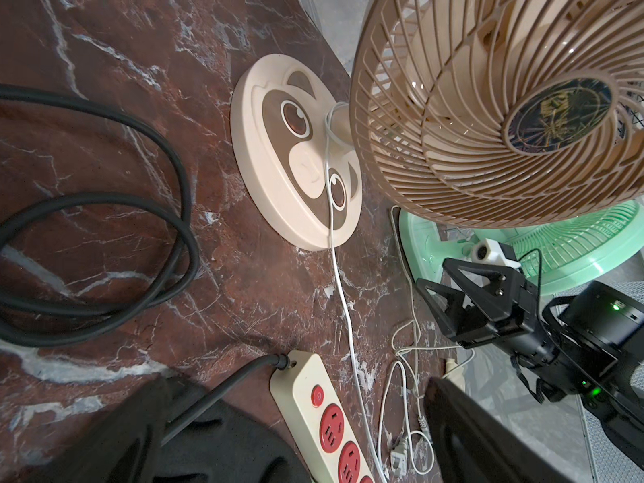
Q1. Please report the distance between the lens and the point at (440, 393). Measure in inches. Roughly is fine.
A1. 4 inches

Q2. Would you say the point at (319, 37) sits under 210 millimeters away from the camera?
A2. no

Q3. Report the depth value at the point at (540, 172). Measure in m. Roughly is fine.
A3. 0.22 meters

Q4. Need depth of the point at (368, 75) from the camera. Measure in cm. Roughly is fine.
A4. 18 centimeters

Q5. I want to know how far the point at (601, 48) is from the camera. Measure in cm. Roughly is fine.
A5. 16 centimeters

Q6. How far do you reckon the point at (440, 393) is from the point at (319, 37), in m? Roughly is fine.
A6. 0.48 meters

